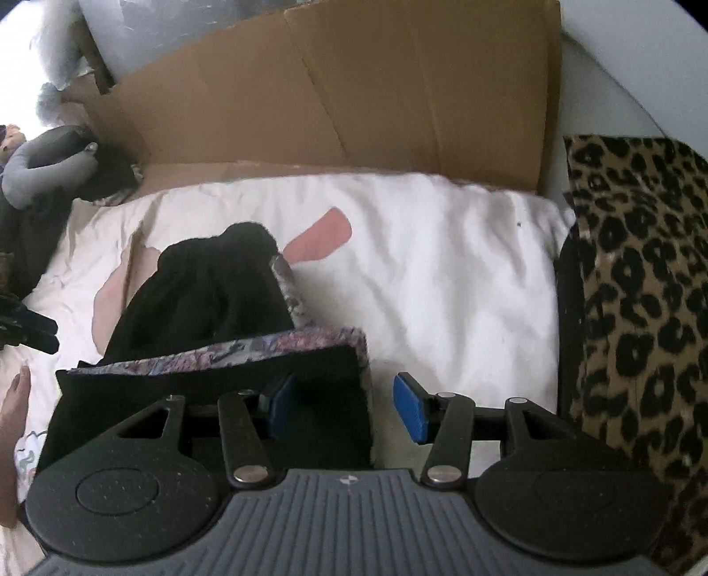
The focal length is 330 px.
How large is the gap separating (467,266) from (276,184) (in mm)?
266

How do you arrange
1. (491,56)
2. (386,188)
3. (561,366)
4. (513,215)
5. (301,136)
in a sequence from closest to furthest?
(561,366) < (491,56) < (513,215) < (386,188) < (301,136)

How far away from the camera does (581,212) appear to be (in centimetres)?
18.4

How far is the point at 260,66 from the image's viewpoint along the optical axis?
32.4 cm

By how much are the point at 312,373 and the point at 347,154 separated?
0.33 metres

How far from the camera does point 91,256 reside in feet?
1.38

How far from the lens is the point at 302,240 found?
32.3 centimetres

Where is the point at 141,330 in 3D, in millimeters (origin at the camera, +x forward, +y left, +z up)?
(245, 190, -32)

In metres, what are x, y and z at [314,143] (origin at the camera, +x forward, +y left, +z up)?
(0.403, 0.055, 0.201)

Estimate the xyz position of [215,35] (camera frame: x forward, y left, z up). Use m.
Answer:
(0.301, 0.186, 0.343)

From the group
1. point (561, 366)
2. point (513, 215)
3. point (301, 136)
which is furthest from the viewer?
point (301, 136)

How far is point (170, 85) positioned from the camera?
40.9 centimetres

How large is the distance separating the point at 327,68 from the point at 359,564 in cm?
38.6

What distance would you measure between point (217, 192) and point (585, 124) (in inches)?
18.29

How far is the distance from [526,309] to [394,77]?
0.818 ft

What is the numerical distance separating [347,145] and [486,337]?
0.29 meters

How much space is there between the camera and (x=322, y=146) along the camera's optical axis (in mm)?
401

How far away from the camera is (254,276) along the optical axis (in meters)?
0.25

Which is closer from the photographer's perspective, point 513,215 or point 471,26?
point 471,26

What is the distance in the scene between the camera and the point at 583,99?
0.718 feet

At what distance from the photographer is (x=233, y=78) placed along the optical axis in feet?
1.17

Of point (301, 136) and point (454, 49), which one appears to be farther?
point (301, 136)
